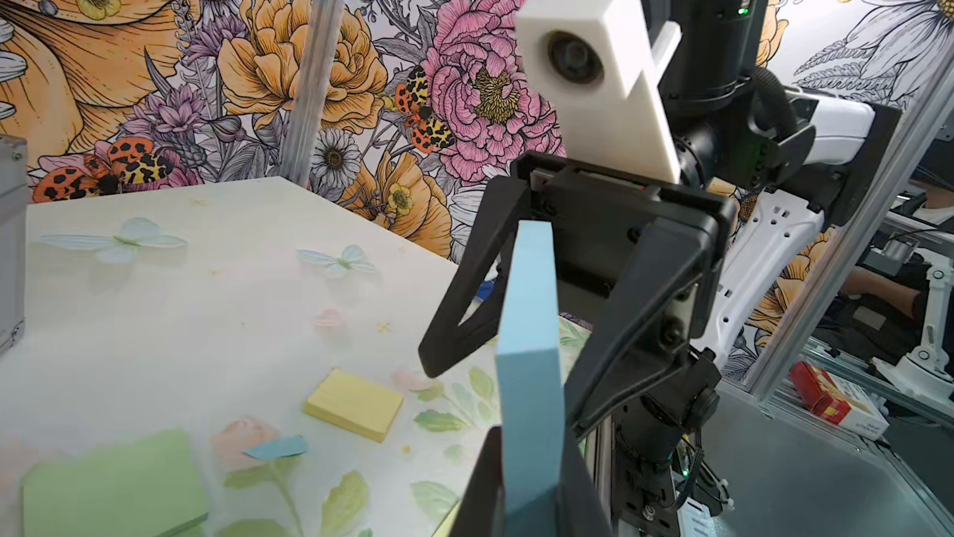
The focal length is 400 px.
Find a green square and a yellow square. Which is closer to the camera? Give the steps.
Green square: at (109, 502), depth ≈ 25.1 cm
Yellow square: at (348, 402), depth ≈ 37.9 cm
Comparison: 25.1 < 37.9
Closer: green square
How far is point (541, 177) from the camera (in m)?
0.189
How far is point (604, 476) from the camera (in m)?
0.426
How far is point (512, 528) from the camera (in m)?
0.074
